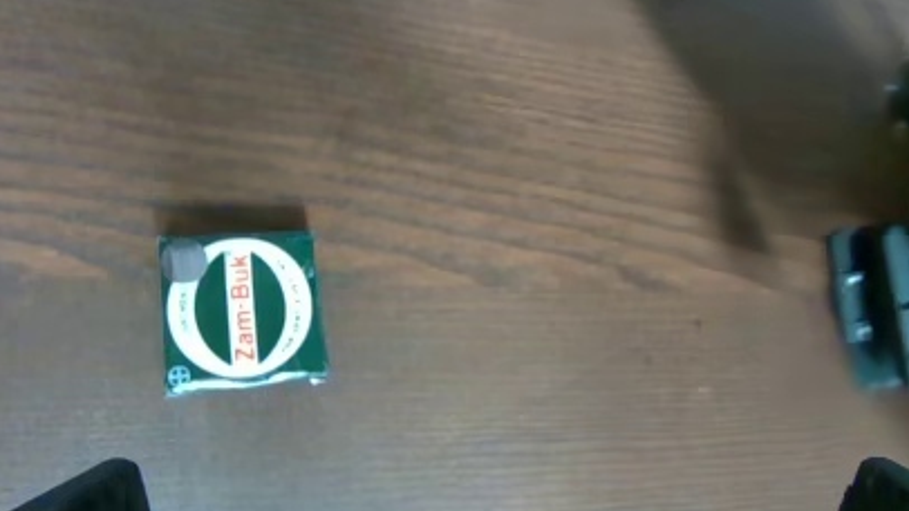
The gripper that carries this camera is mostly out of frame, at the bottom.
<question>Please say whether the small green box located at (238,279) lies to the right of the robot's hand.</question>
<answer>Nope</answer>
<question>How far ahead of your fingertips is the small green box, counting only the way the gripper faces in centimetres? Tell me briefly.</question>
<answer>Something like 18.8cm.</answer>
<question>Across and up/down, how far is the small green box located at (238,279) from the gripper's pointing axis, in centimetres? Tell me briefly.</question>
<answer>Move the gripper 10.2cm to the left and 7.0cm down.</answer>
